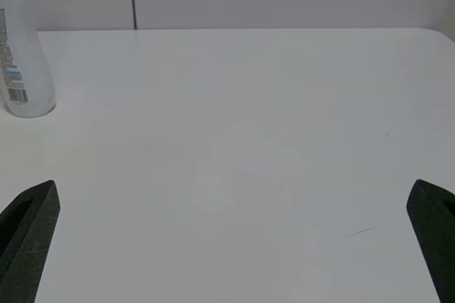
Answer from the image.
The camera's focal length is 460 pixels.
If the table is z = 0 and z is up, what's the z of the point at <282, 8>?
Its height is 2.5cm.
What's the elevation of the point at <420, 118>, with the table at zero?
It's 0.0cm up.
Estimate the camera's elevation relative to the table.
It's 18.8cm up.
